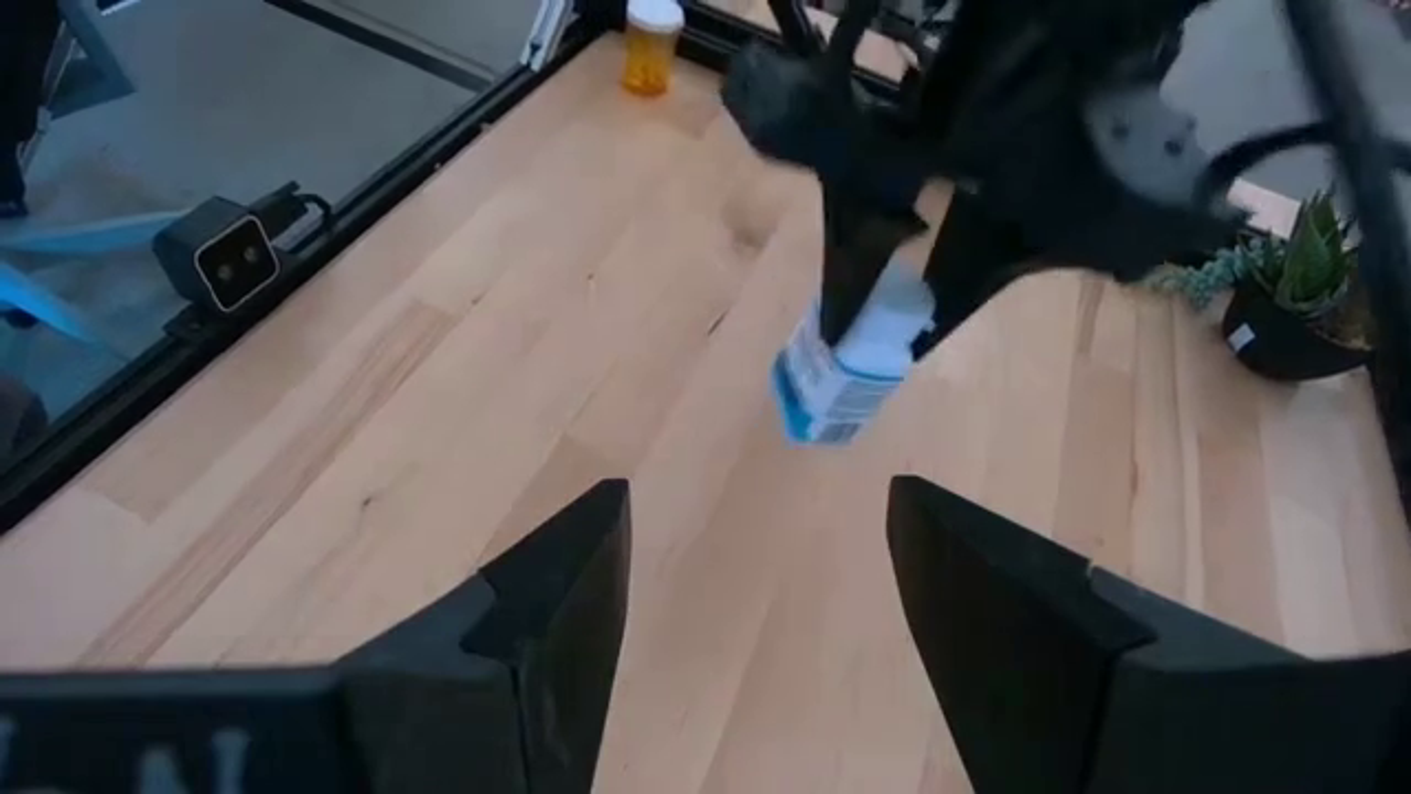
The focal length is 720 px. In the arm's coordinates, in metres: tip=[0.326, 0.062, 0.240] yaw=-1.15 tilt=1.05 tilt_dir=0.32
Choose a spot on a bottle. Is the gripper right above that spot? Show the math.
Bottle: pixel (834, 382)
Spot straight below the gripper: below the picture
Offset right in the picture ≈ 0.068 m
Offset up in the picture ≈ 0.140 m
Picture right, in the arm's axes = (cos(yaw), sin(yaw)) = (cos(-1.15), sin(-1.15)) = (0.408, -0.913)
Picture up, in the arm's axes = (-sin(yaw), cos(yaw)) = (0.913, 0.408)
Move = offset right × picture right + offset up × picture up = 0.068 × (0.408, -0.913) + 0.140 × (0.913, 0.408) = (0.156, -0.005) m
Goal = tip + move = (0.326, 0.062) + (0.156, -0.005) = (0.482, 0.057) m
Distance to move = √(0.156² + (-0.005)²) = 0.156 m
Lined up (within 0.02 m)? 0.156 ≥ 0.02, so no
